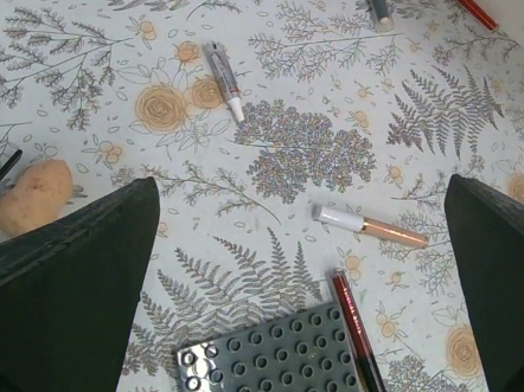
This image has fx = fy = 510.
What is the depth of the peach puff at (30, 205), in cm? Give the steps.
True size: about 5.4 cm
Edges: (6, 233), (66, 166)
Size in pixels = sqrt((66 - 6)^2 + (233 - 166)^2) = 90 px
Depth = focal length * true size / size in pixels = 510 * 5.4 / 90 = 30.6 cm
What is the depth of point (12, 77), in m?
0.364
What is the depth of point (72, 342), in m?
0.096
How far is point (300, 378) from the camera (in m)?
0.365
